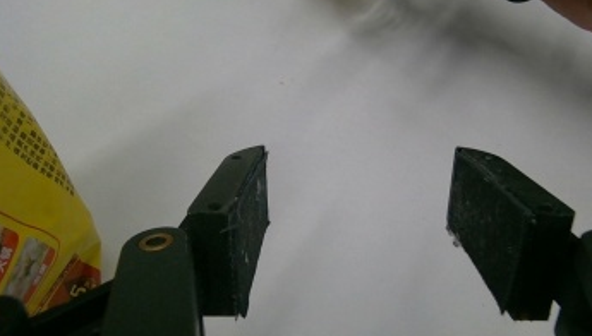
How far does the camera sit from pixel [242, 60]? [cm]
23.6

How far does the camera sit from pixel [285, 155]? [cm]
20.9

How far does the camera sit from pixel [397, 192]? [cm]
21.1

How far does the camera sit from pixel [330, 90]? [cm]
23.9

